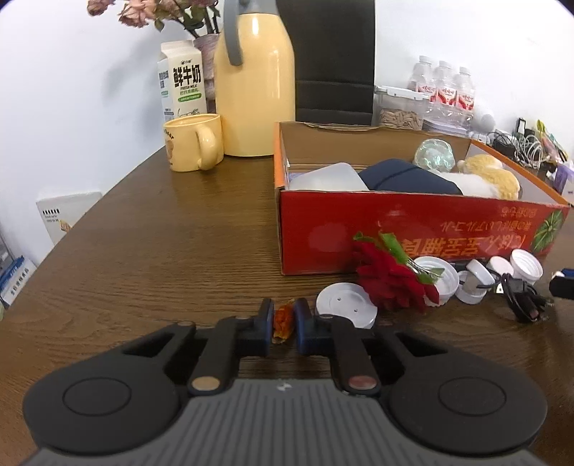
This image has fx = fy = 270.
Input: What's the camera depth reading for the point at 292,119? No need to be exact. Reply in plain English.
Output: Approximately 438 millimeters.
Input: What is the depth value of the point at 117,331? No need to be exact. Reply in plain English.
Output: The camera is 158 millimeters from the point at 117,331.
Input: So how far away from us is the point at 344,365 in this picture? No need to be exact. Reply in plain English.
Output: 68 millimeters, roughly.
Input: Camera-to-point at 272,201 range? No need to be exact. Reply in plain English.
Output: I'd say 303 millimeters.
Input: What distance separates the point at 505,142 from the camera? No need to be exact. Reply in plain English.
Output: 541 millimeters from the camera.
